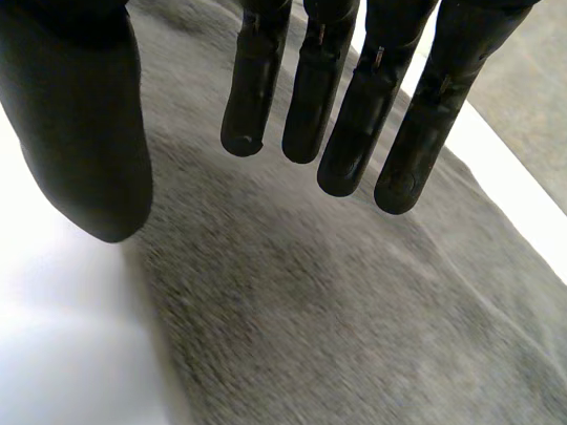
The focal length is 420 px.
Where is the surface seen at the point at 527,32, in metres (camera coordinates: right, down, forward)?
(0.448, -0.332, 0.779)

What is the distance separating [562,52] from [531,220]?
14.37 inches

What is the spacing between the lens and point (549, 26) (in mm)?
750

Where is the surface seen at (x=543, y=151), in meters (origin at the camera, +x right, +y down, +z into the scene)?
(0.441, -0.103, 0.720)

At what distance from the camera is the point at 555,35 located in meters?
0.738

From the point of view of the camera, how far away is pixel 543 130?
72.6 cm

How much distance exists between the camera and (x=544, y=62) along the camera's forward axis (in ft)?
2.444

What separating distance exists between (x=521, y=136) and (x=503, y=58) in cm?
16.9

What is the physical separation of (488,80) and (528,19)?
4.69 inches

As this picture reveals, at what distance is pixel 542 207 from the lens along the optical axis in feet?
2.014

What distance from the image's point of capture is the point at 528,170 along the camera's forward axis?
2.398ft

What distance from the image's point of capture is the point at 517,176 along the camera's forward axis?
646 mm

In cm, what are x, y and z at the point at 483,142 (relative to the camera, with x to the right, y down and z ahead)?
(31.8, -11.2, 67.2)

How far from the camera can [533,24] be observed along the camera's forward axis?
77.3 centimetres

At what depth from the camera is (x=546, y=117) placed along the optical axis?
0.725m
